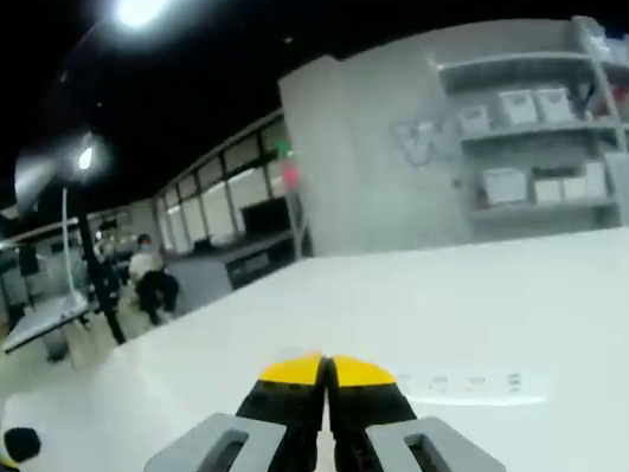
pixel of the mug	mug not visible
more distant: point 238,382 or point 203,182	point 203,182
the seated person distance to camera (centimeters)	255
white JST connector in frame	no
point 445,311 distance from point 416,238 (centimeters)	247
